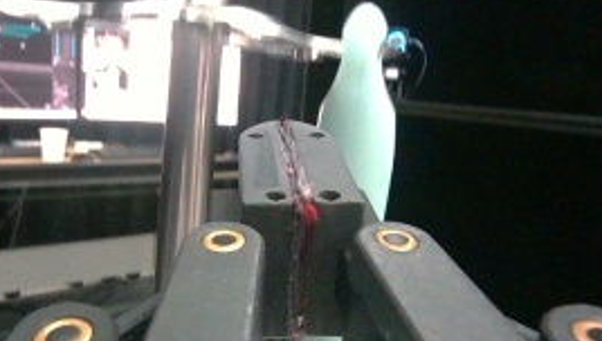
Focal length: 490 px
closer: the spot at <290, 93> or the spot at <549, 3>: The spot at <549, 3>.
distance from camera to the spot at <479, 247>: 1.42 m.
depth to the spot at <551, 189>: 1.27 m.
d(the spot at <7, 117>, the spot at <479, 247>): 1.41 m.
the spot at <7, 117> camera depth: 1.34 m.
